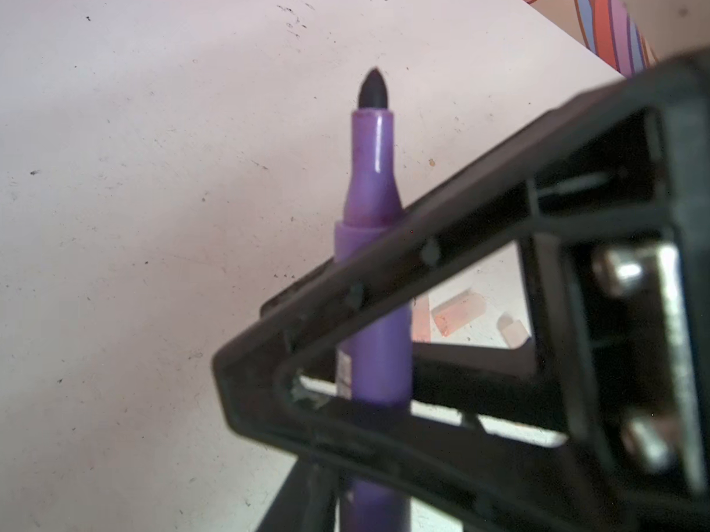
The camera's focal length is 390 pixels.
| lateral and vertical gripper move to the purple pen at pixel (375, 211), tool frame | left 0.4 cm, then up 5.2 cm |
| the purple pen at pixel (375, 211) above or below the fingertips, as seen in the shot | above |
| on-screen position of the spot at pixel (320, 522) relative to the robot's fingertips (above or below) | below |
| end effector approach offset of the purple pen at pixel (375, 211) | 1.1 cm |
